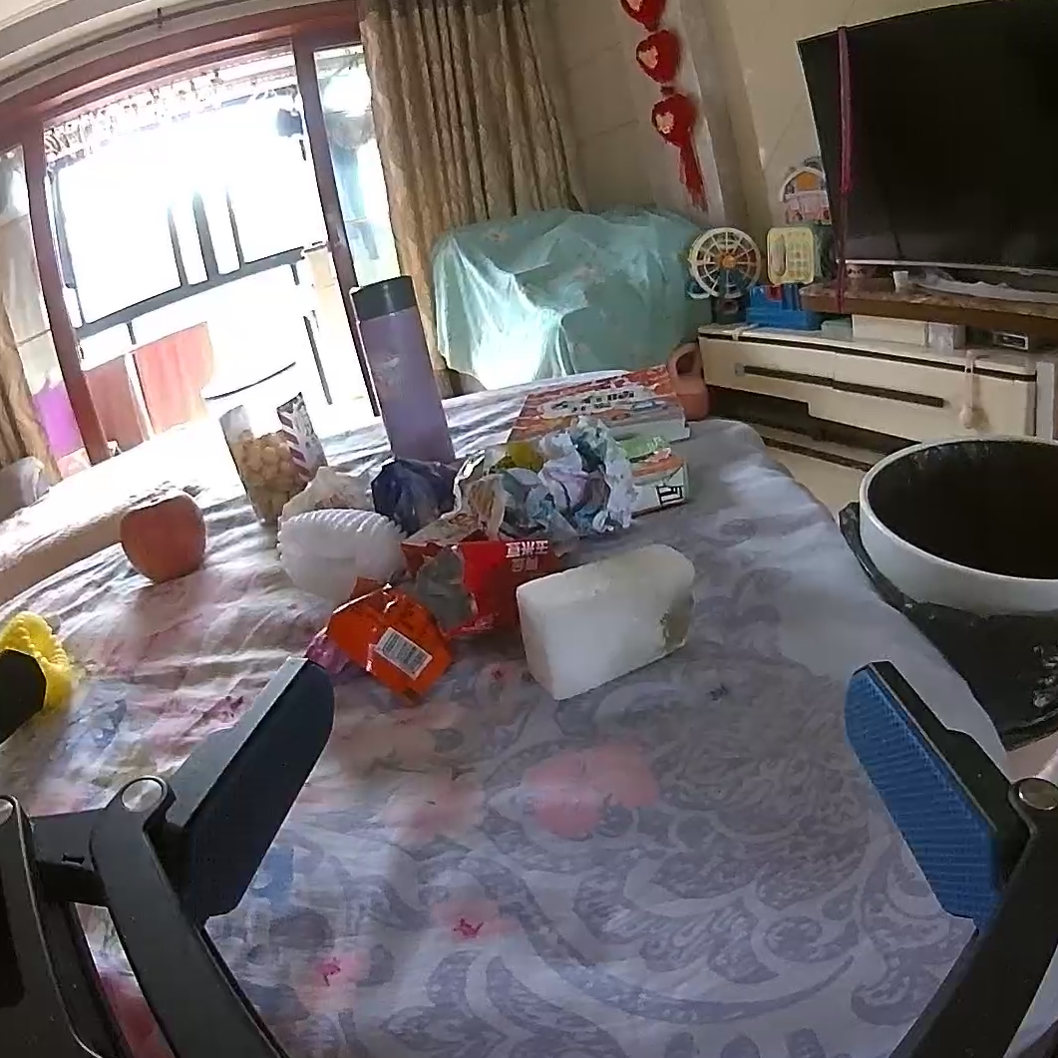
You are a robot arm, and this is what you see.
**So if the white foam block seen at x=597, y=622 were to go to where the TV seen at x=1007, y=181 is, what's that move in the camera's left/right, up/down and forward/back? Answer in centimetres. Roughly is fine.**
Right 95 cm, up 75 cm and forward 77 cm.

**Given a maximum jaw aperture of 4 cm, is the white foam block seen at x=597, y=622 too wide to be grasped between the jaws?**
Yes.

